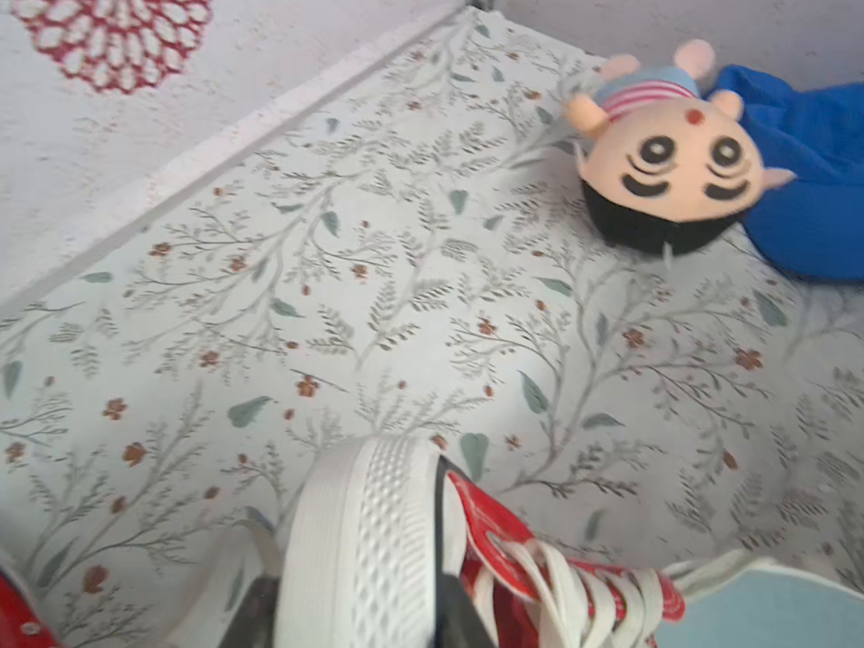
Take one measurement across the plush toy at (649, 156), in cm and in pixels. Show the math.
True size ≈ 14.2 cm
Edge pixels: (585, 199), (739, 98)
Size in the image = √((739 - 585)² + (199 - 98)²) = 184 px
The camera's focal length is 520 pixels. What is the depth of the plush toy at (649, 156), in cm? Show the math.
Distance from the camera = focal length · true size / size in the image = 520 · 14.2 / 184 = 40.1 cm
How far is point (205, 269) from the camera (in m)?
0.44
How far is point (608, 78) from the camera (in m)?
0.48
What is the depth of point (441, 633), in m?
0.07
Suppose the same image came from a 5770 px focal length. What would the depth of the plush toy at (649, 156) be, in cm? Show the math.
Distance from the camera = focal length · true size / size in the image = 5770 · 14.2 / 184 = 445.3 cm
